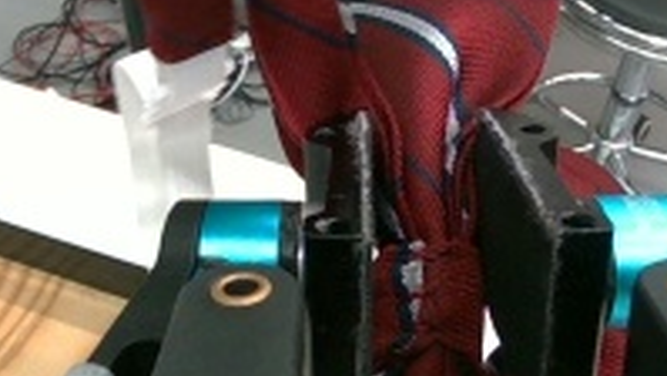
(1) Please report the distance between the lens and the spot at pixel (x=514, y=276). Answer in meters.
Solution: Around 0.088 m
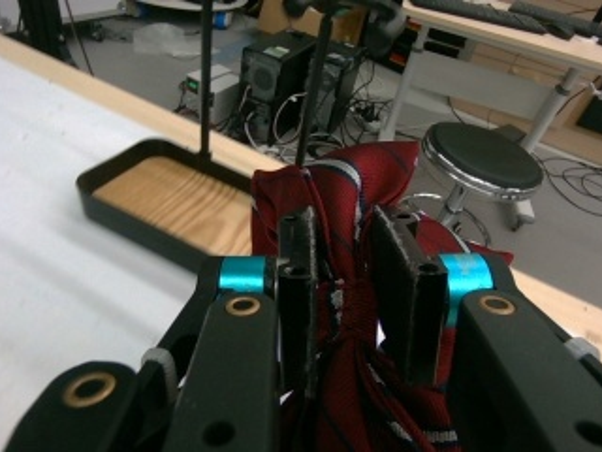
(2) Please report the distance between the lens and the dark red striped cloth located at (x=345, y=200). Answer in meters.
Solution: Around 0.113 m
